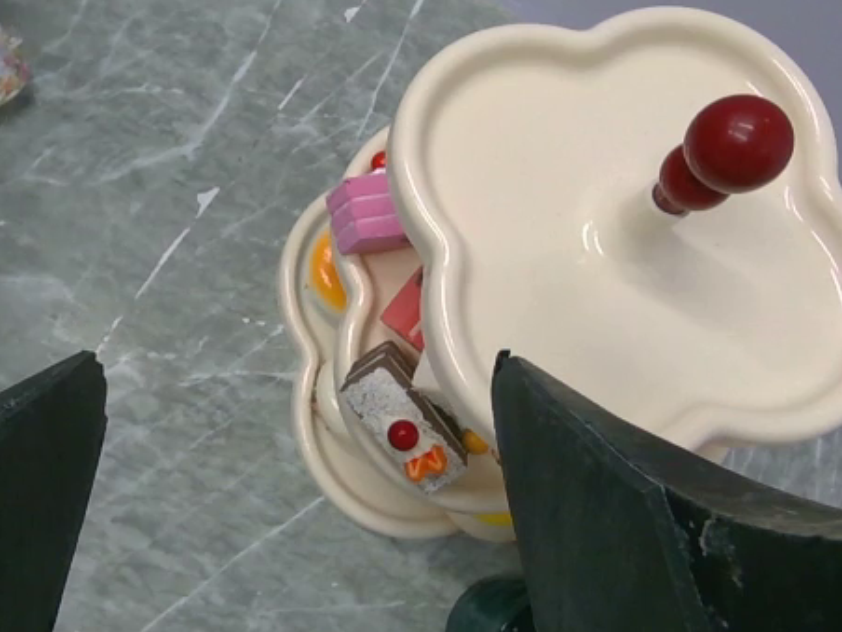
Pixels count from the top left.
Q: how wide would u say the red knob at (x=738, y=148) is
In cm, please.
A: about 2.7 centimeters
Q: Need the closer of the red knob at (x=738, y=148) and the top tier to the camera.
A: the red knob
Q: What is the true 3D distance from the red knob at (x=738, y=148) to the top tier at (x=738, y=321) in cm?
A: about 9.1 centimeters
